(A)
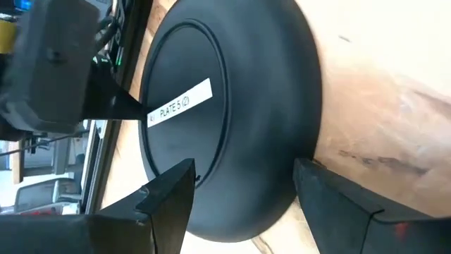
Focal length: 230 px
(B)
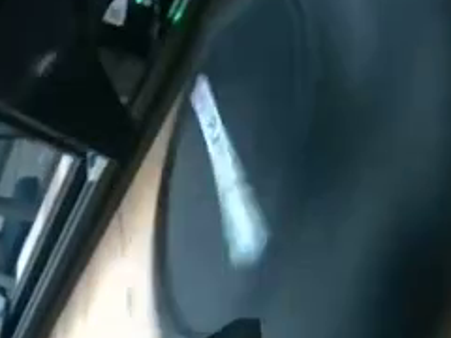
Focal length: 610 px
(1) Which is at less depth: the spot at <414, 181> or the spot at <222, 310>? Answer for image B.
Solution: Between the spot at <414, 181> and the spot at <222, 310>, the lens is nearest to the spot at <414, 181>.
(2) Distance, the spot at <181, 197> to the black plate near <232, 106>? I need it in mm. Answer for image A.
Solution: The actual distance between the spot at <181, 197> and the black plate near <232, 106> is close to 61 mm.
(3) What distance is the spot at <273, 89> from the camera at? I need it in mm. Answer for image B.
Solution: The range from the camera to the spot at <273, 89> is 201 mm.
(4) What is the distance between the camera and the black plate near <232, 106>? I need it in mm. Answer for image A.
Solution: The distance between the camera and the black plate near <232, 106> comes out to 124 mm.
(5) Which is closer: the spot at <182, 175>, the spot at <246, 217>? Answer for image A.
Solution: In the comparison between the spot at <182, 175> and the spot at <246, 217>, the closer to the camera is the spot at <182, 175>.
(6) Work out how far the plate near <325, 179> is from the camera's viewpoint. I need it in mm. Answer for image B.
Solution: The plate near <325, 179> appears at a camera distance of 169 mm.
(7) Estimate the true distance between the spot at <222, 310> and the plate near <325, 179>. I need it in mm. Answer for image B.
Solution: The straight-line distance between the spot at <222, 310> and the plate near <325, 179> is 60 mm.
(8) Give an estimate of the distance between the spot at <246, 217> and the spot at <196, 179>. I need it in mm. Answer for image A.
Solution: As the crow flies, the spot at <246, 217> to the spot at <196, 179> is 42 mm.
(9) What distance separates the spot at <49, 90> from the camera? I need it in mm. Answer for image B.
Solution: The distance from the camera to the spot at <49, 90> is 190 mm.
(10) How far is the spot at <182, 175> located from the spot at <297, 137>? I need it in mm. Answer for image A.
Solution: A straight line from the spot at <182, 175> to the spot at <297, 137> would be 55 mm long.
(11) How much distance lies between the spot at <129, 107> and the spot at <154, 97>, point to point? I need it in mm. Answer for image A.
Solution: The distance from the spot at <129, 107> to the spot at <154, 97> is 23 mm.
